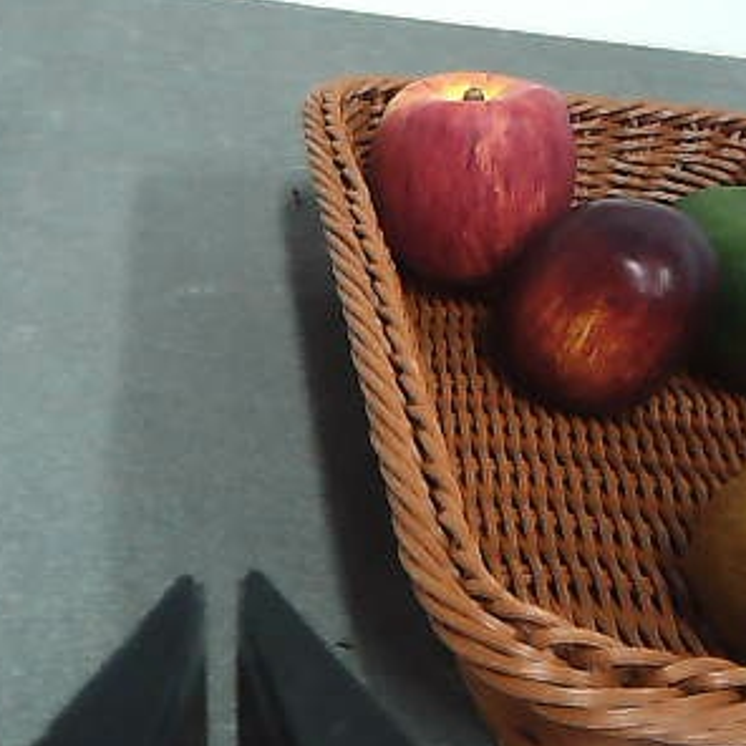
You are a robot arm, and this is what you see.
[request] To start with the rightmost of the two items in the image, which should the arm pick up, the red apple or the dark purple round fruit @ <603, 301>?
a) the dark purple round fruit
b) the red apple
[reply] a)
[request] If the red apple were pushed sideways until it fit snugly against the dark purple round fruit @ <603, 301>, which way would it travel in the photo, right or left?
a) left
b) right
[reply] b)
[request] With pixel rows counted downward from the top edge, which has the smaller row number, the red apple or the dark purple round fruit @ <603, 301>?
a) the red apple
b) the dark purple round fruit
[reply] a)
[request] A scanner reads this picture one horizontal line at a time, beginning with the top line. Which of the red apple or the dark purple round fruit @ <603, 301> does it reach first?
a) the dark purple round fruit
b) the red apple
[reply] b)
